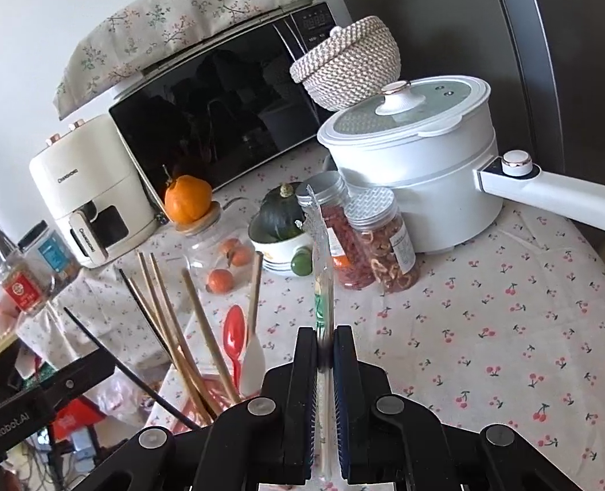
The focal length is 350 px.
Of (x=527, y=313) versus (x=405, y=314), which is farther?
(x=405, y=314)

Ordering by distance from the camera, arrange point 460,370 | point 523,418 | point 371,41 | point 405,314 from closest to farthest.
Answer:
point 523,418, point 460,370, point 405,314, point 371,41

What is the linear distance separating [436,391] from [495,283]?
0.148 metres

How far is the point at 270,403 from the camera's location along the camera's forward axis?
7.8 cm

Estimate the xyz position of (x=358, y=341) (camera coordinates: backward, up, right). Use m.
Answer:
(-0.386, -0.109, 0.062)

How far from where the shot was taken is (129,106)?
0.534 metres

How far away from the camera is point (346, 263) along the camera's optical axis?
43.2 centimetres

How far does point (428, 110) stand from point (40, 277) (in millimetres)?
849

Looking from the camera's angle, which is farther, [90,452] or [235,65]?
[90,452]

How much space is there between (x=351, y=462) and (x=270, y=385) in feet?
0.117

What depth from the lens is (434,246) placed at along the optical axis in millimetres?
419

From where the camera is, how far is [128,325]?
71.8 cm

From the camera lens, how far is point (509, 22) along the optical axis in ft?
1.309

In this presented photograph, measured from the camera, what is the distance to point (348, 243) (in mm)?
419

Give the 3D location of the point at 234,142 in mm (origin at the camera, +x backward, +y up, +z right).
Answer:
(-629, 190, -127)

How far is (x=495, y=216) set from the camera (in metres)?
0.414

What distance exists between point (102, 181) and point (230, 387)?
58.1cm

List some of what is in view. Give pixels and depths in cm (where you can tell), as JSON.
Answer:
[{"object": "clear plastic wrapper", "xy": [322, 268]}, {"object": "holder", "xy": [209, 403], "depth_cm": 28.4}]
